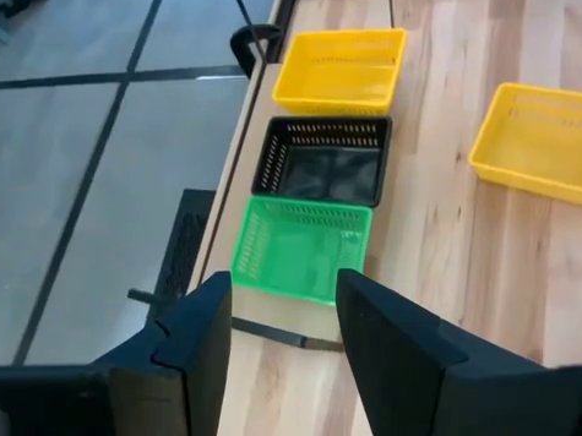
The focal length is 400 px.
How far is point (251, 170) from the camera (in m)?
0.588
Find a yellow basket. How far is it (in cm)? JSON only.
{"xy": [342, 66], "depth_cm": 56.9}
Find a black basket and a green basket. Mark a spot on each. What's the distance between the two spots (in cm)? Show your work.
Black basket: at (322, 159), depth ≈ 55.1 cm
Green basket: at (304, 238), depth ≈ 51.8 cm
Difference in the image plane ≈ 11.1 cm
Depth difference = 55.1 − 51.8 = 3.3 cm
Straight-line distance = √(difference in the image plane² + depth difference²) = √(11.1² + 3.3²) = 11.6 cm
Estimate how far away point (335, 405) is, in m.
0.471
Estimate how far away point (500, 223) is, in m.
0.471
